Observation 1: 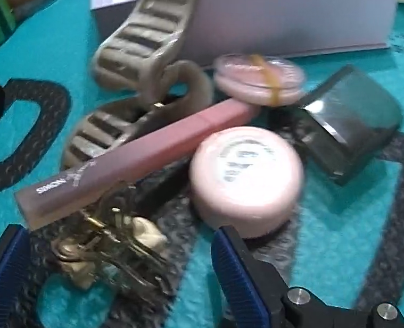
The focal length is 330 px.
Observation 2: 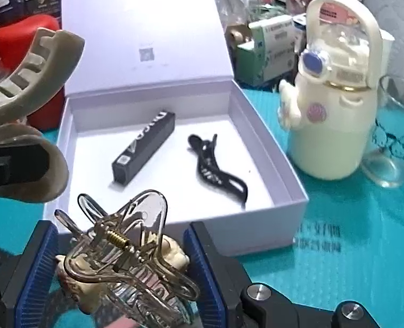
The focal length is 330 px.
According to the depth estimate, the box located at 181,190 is 34.6 centimetres from the camera.
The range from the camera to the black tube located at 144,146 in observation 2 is 36.3 centimetres.
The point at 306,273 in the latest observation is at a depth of 27.6 centimetres.
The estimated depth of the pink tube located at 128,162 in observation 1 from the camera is 12.6 centimetres.
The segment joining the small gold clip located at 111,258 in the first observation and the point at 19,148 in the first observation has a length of 11.1 centimetres.
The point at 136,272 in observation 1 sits 12.1 centimetres from the camera.
